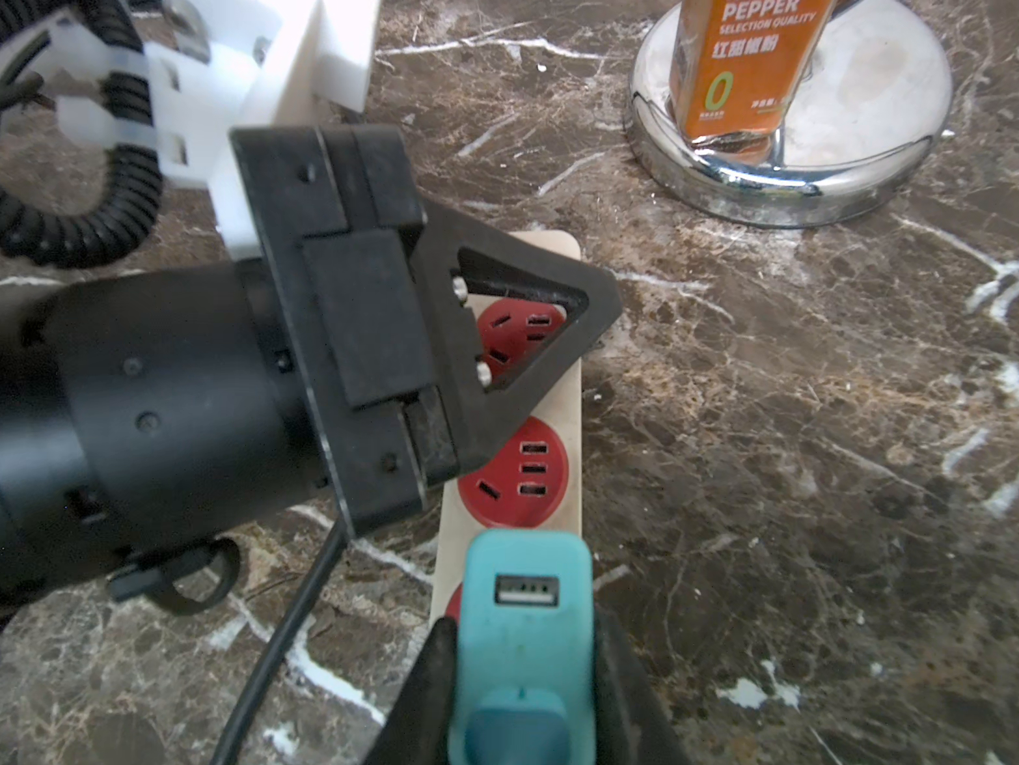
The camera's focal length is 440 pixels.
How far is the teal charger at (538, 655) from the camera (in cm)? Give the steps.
Real size ≈ 2.4 cm
Edges: (457, 655), (593, 655)
Size in the image = 593 − 457 = 136 px
Distance = focal length × real size / size in the image = 440 × 2.4 / 136 = 7.8 cm
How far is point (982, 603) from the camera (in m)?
0.14
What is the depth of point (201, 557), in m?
0.09
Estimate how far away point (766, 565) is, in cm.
15.2
